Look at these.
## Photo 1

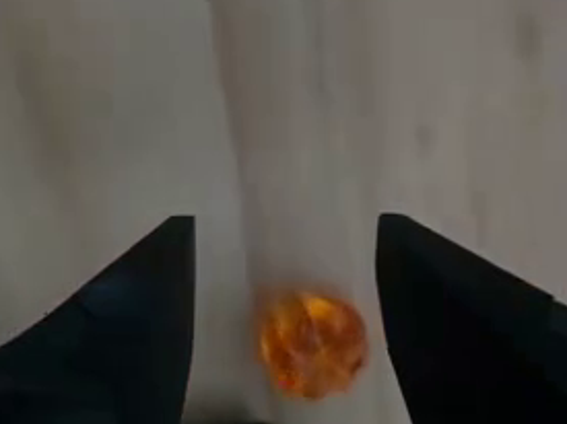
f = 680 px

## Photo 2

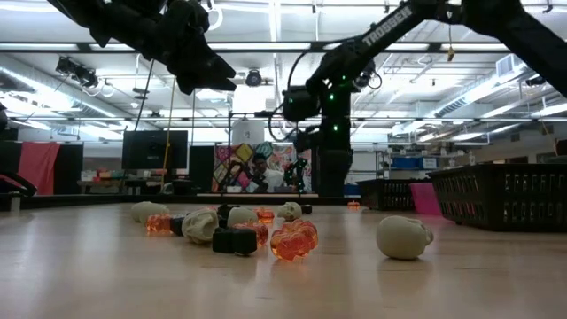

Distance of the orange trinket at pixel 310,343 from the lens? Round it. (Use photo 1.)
Approx. 15 centimeters
